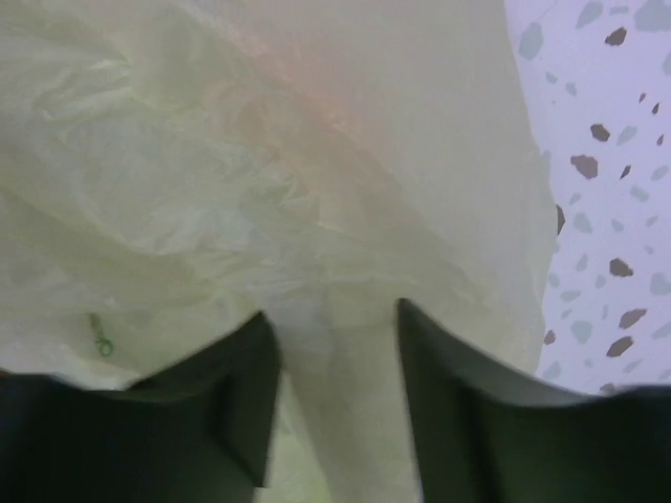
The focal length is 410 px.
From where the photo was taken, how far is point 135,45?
22.1 cm

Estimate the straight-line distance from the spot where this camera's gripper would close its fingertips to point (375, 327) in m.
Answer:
0.125

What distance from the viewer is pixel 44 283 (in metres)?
0.246

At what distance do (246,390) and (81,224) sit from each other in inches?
8.14

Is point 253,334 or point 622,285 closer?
point 253,334

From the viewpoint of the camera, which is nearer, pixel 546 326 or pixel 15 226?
pixel 15 226

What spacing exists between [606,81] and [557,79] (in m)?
0.030

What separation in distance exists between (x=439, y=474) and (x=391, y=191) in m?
0.183

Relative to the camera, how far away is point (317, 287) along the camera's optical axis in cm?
26.0

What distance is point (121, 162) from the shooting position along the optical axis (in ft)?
0.770

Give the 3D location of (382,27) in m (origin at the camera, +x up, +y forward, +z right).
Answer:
(0.126, 0.225, 0.021)

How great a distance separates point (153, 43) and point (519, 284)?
26.2cm

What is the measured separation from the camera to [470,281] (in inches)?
10.46

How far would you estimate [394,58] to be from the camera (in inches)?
9.05

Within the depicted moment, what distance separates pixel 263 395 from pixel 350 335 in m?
0.160

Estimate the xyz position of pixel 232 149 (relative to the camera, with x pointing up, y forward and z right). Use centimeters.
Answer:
(6.3, 23.8, -6.5)

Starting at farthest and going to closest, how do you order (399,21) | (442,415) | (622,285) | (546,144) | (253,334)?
1. (622,285)
2. (546,144)
3. (399,21)
4. (253,334)
5. (442,415)

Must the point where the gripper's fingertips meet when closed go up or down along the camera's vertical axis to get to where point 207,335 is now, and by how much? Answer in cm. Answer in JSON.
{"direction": "down", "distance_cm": 3.3}

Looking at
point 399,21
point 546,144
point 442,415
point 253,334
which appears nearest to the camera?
point 442,415

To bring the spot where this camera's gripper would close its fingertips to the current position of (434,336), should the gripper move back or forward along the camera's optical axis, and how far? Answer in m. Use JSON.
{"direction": "back", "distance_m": 0.046}

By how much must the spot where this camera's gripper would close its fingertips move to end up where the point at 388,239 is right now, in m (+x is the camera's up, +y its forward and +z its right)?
(0.029, 0.109, 0.029)

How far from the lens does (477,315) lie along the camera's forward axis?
0.273 metres

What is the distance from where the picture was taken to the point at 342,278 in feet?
0.858

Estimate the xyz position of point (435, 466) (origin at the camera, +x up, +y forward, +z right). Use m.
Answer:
(-0.048, 0.093, 0.021)

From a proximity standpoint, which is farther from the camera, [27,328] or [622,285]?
[622,285]

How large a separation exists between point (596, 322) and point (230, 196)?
260 mm

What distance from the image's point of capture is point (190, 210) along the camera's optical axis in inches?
9.57
